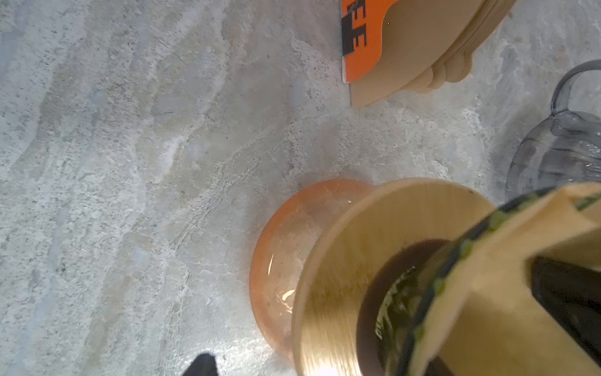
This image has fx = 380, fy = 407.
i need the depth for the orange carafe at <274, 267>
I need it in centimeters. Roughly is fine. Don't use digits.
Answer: twenty-two centimetres
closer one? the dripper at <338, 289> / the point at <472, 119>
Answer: the dripper at <338, 289>
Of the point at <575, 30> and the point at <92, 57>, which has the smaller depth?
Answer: the point at <92, 57>
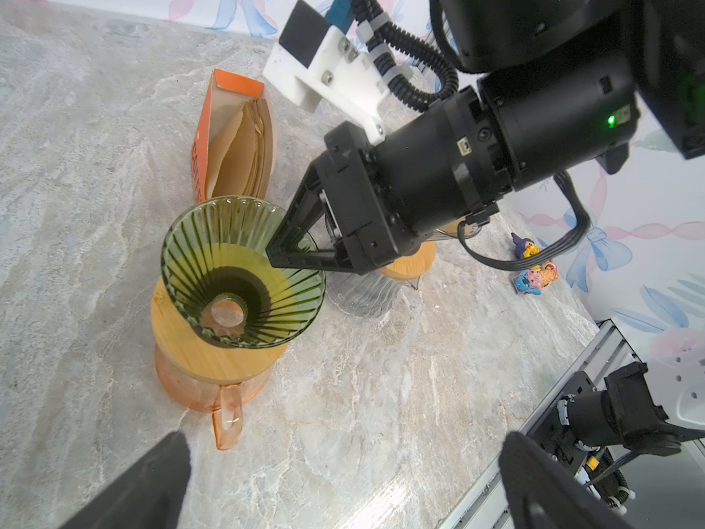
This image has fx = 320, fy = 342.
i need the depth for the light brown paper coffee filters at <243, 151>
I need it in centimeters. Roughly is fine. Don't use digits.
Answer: thirty-four centimetres
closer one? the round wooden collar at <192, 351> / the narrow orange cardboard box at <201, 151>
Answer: the round wooden collar
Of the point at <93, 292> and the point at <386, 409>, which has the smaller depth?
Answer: the point at <93, 292>
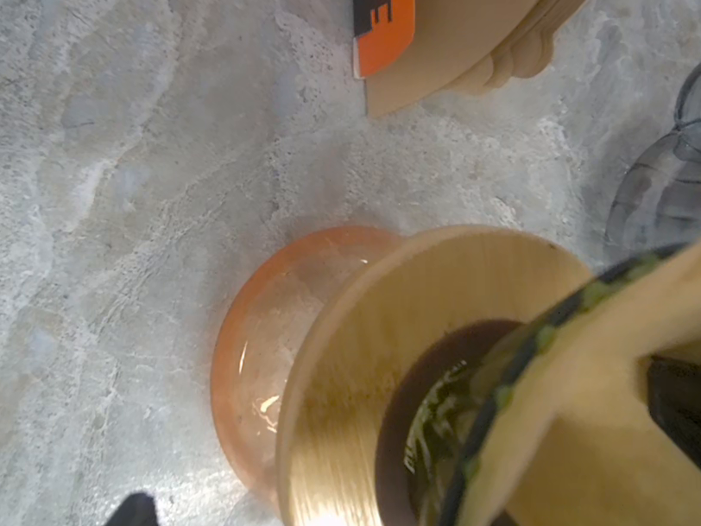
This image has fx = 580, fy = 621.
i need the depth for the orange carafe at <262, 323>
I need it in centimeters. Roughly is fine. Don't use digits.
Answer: twenty-two centimetres
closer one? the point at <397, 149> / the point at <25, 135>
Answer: the point at <25, 135>
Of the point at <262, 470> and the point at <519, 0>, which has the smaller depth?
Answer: the point at <519, 0>
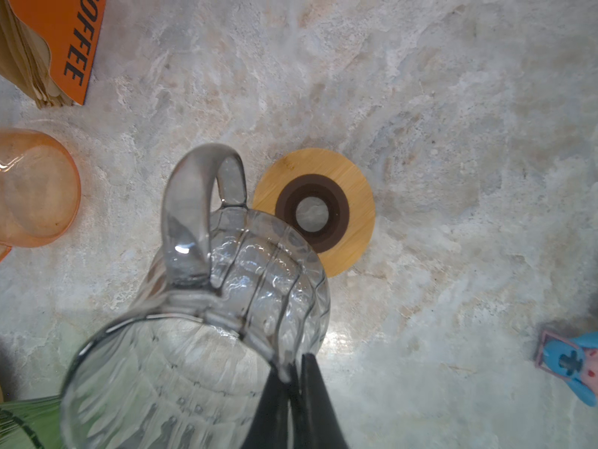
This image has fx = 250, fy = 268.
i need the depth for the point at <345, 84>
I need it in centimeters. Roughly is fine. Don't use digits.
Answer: twenty-three centimetres
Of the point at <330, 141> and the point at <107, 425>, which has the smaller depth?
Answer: the point at <107, 425>
